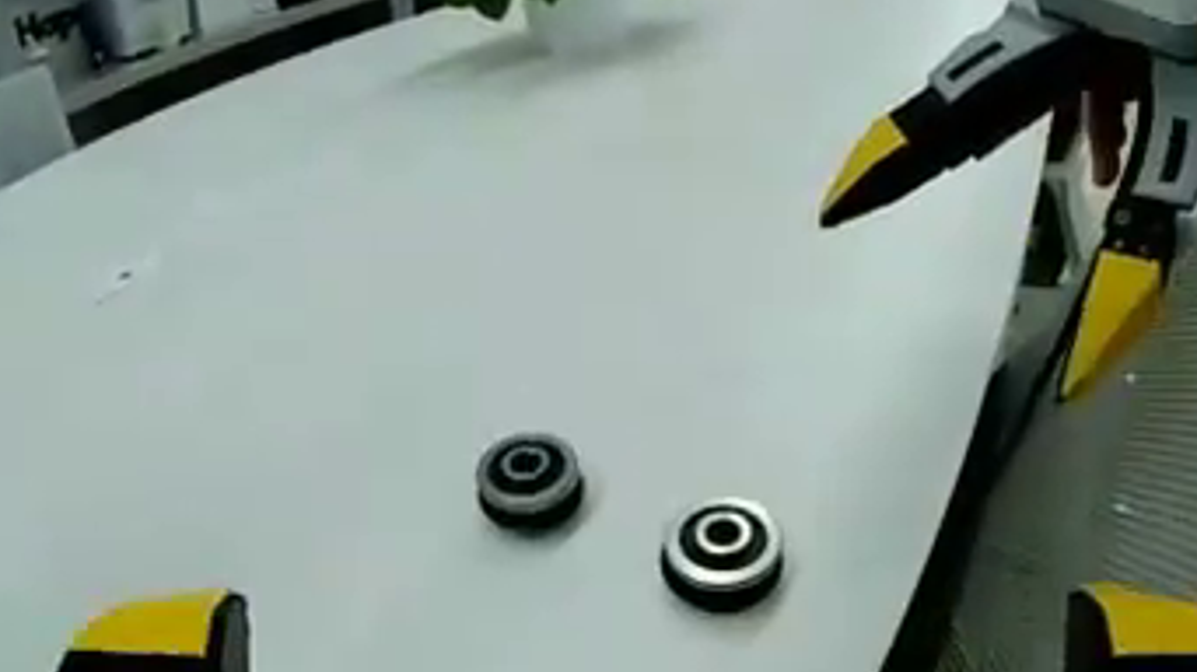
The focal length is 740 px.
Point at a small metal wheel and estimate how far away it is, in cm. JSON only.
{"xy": [722, 547], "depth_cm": 24.5}
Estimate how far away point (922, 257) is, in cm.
45.0
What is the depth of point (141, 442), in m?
0.313
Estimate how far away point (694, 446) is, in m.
0.318
